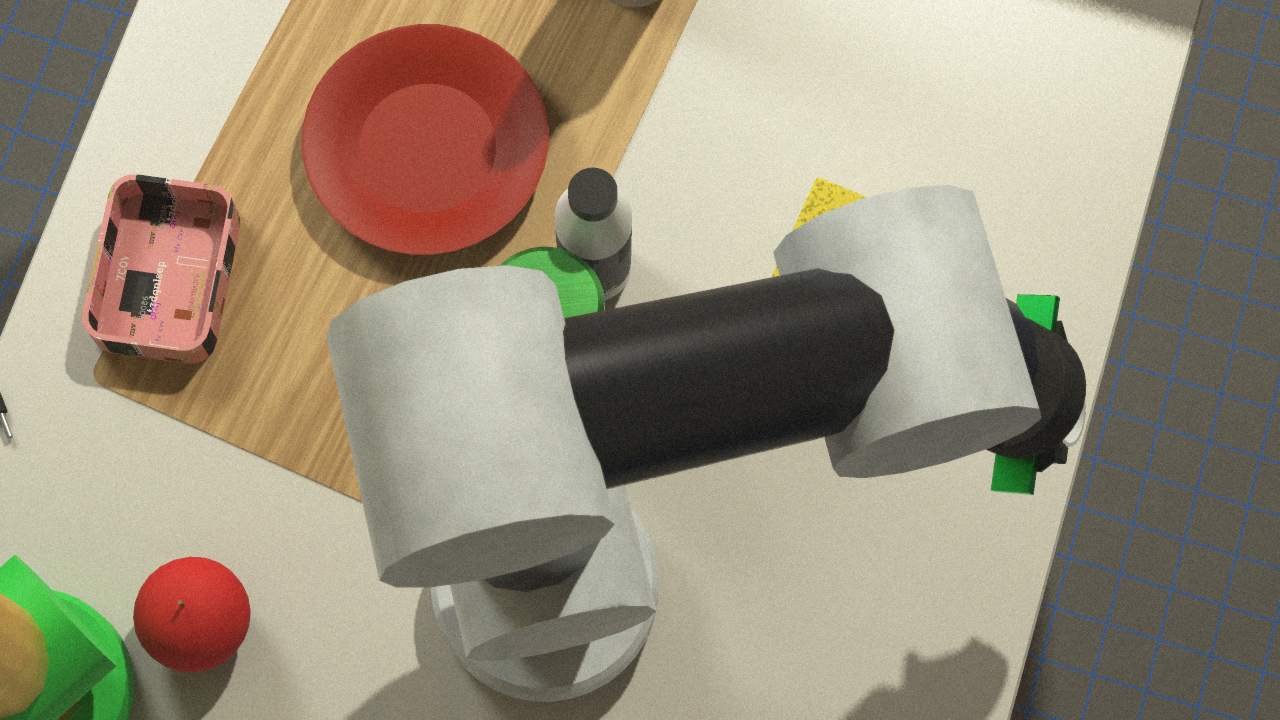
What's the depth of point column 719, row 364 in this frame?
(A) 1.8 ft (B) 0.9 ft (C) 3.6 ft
(C) 3.6 ft

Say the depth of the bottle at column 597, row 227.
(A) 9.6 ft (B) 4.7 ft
(B) 4.7 ft

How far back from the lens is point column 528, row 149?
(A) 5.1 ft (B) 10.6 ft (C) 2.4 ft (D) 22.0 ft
(A) 5.1 ft

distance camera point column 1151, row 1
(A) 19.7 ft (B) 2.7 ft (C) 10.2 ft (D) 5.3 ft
(D) 5.3 ft

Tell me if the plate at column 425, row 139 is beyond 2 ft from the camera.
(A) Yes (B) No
(A) Yes

